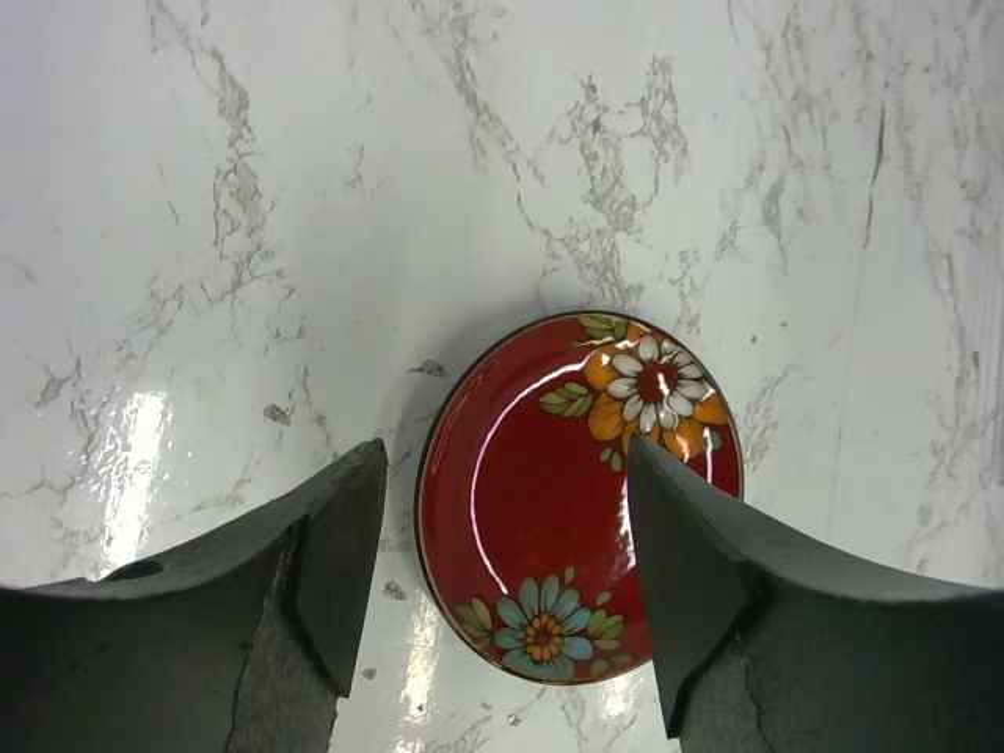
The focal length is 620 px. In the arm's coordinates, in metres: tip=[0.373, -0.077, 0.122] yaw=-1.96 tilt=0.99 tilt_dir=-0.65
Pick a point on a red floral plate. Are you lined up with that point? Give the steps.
Red floral plate: at (571, 496)
Going straight down, the gripper lands at: (417, 441)
Gap right in the image ≈ 0.072 m
Gap up in the image ≈ -0.026 m
Image right, in the arm's axes = (cos(yaw), sin(yaw)) = (cos(-1.96), sin(-1.96)) = (-0.379, -0.925)
Image up, in the arm's axes = (-sin(yaw), cos(yaw)) = (0.925, -0.379)
Move = gap right × image right + gap up × image up = 0.072 × (-0.379, -0.925) + (-0.026) × (0.925, -0.379) = (-0.051, -0.057) m
Target = tip + move = (0.373, -0.077) + (-0.051, -0.057) = (0.322, -0.134) m
Length of the move = √((-0.051)² + (-0.057)²) = 0.076 m
Lined up (within 0.02 m)? 0.076 ≥ 0.02, so no
